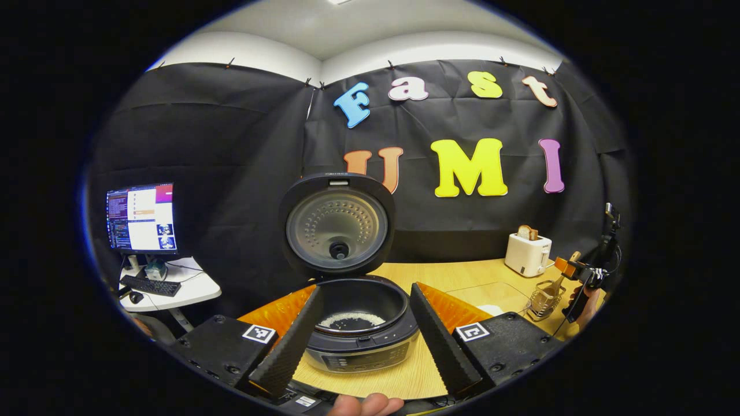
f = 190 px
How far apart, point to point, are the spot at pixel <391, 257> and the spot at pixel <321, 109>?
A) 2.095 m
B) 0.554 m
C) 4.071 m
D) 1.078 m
D)

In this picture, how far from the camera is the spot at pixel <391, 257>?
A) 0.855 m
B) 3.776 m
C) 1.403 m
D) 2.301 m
A)

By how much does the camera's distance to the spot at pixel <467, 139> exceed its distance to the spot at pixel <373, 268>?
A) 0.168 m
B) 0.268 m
B)

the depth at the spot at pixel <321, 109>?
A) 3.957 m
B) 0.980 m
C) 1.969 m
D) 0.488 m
B)

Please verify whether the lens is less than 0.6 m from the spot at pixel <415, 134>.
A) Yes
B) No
B)

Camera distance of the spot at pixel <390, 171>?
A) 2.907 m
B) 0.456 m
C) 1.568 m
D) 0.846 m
D)

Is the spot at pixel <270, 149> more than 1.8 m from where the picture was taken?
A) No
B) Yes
A)

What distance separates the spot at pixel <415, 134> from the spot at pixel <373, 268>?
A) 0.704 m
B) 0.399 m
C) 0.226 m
A)

